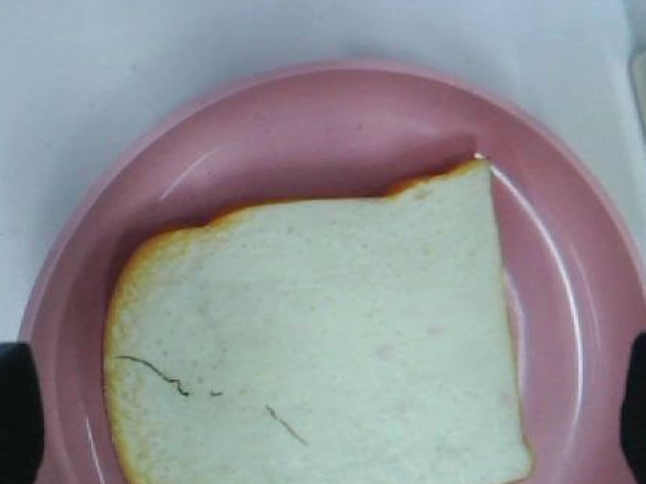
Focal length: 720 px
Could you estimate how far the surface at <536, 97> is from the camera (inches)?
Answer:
10.7 inches.
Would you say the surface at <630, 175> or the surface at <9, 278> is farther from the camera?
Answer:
The surface at <630, 175>.
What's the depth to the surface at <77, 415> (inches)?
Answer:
9.0 inches.
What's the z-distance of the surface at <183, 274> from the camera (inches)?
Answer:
8.8 inches.
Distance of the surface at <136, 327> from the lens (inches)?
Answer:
8.7 inches.
